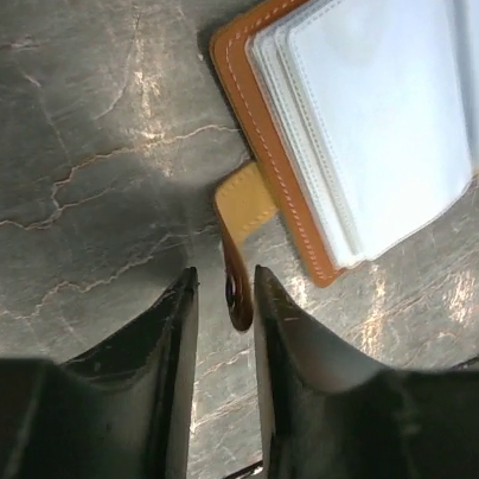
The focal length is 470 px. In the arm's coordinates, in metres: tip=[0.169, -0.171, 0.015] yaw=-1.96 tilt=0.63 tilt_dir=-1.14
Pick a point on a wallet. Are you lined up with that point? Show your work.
Wallet: pixel (428, 62)
Where the gripper would land, going straight down: (217, 274)
Gap right in the picture ≈ 0.069 m
Gap up in the picture ≈ 0.065 m
Picture right, in the arm's axes = (cos(yaw), sin(yaw)) = (cos(-1.96), sin(-1.96)) = (-0.379, -0.925)
Picture up, in the arm's axes = (-sin(yaw), cos(yaw)) = (0.925, -0.379)
Move = gap right × picture right + gap up × picture up = 0.069 × (-0.379, -0.925) + 0.065 × (0.925, -0.379) = (0.034, -0.088) m
Target = tip + move = (0.169, -0.171) + (0.034, -0.088) = (0.203, -0.259) m
Length of the move = √(0.034² + (-0.088)²) = 0.094 m
Lined up (within 0.02 m)? 0.094 ≥ 0.02, so no
